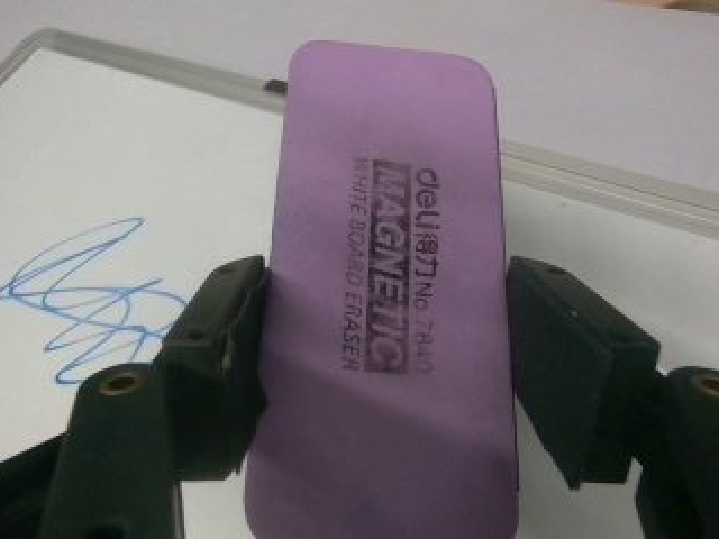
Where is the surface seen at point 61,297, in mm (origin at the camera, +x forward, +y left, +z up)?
(221, 139, -13)

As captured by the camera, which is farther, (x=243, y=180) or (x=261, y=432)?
(x=243, y=180)

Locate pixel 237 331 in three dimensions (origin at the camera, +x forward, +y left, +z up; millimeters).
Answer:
(75, 19, -10)

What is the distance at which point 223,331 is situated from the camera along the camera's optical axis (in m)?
0.072

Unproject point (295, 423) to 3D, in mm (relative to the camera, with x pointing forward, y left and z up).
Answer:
(86, 11, -27)

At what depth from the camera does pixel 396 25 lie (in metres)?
0.269

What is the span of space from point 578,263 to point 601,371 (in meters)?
0.118

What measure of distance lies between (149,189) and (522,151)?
176mm

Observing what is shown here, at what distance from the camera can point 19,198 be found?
0.260 meters

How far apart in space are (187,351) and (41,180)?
0.836 feet

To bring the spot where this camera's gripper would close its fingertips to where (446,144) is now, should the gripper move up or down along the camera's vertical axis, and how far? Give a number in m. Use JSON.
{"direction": "up", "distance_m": 0.033}

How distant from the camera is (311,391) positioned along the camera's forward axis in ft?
0.288

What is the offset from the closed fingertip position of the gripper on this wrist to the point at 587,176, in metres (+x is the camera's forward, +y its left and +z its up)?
(0.078, -0.084, 0.042)

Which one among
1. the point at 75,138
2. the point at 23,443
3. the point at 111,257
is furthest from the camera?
the point at 75,138

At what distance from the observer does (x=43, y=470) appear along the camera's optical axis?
60 mm

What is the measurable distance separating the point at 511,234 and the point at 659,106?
0.298ft

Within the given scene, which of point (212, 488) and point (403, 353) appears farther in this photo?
point (212, 488)

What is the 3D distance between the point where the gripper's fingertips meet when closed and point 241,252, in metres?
0.113

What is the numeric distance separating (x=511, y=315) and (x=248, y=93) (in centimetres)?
20.9

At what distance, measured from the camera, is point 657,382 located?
6.8cm

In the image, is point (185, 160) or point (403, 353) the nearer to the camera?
point (403, 353)

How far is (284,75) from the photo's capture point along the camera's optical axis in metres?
0.268

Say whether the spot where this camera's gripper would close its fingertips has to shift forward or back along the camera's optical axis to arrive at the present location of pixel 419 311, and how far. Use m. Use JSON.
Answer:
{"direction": "back", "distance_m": 0.020}

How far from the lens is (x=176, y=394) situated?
0.069 metres

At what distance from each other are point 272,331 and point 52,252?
0.200 meters

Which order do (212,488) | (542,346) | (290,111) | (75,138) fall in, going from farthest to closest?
(75,138) → (212,488) → (290,111) → (542,346)

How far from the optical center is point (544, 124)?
21.7cm
